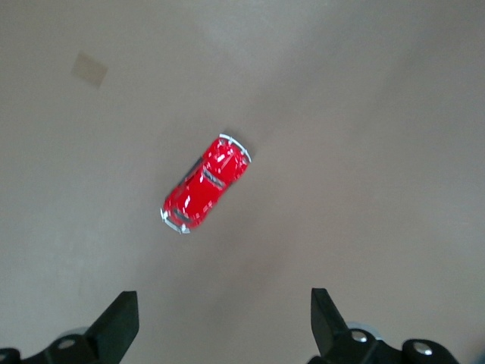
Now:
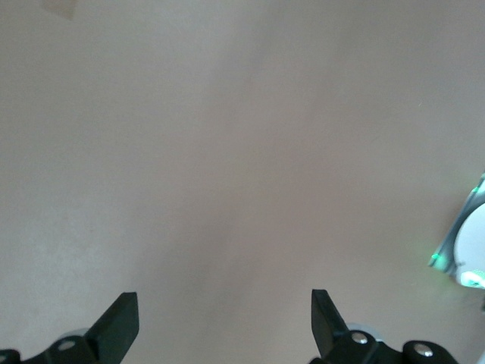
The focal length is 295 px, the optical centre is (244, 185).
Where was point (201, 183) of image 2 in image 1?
[200, 267]
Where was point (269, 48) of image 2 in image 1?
[302, 144]
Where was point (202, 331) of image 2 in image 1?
out of view
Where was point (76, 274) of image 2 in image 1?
[56, 331]
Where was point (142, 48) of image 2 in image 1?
[164, 125]
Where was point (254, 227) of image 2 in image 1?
[248, 319]
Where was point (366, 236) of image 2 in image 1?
hidden
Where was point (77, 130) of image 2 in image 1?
[83, 195]
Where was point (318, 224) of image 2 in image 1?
hidden
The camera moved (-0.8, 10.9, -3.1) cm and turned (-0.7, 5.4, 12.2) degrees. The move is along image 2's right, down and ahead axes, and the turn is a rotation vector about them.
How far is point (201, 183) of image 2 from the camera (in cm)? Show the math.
Same point in image 1: (200, 267)
Lens distortion: small
With the camera's turn undone = (200, 267) rotated by (0.7, -5.4, -12.2) degrees = (190, 275)
Parallax in y = 275 - 183 = 92 px
Pixels from centre = 275 - 185 = 90 px
Depth = (focal length × move down - pixels from centre × move ahead) / parallax = (295 × 10.9 - 90 × (-3.1)) / 92 = (3215.5 - (-279)) / 92 = 3494.5 / 92 = 38.0 cm
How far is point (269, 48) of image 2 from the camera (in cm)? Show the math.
Same point in image 1: (302, 144)
Lens distortion: small
With the camera's turn undone = (302, 144) rotated by (0.7, -5.4, -12.2) degrees = (264, 133)
Parallax in y = 133 - 48 = 85 px
Pixels from centre = 133 - 185 = -52 px
Depth = (focal length × move down - pixels from centre × move ahead) / parallax = (295 × 10.9 - (-52) × (-3.1)) / 85 = (3215.5 - 161.2) / 85 = 3054.3 / 85 = 35.9 cm
